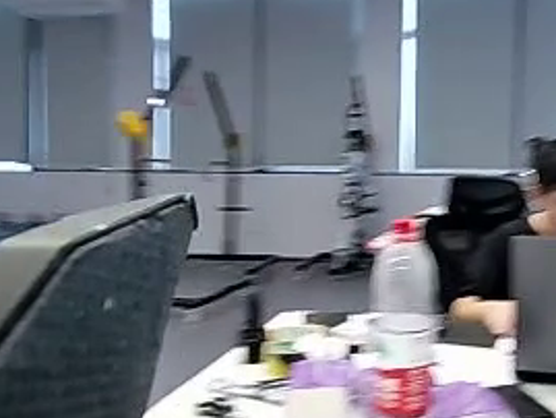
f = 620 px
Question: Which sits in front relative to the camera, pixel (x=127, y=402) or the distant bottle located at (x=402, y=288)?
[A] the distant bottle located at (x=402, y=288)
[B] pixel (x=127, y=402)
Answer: B

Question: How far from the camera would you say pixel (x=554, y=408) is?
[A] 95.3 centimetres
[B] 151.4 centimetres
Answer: A

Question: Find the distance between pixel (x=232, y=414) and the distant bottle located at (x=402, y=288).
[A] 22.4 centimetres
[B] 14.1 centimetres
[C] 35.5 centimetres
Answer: C

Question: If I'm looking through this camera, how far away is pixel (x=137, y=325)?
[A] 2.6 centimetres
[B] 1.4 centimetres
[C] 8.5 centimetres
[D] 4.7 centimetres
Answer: C

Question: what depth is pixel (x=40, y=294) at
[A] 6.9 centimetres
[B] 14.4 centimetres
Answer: A

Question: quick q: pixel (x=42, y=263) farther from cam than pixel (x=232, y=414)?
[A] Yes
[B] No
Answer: B

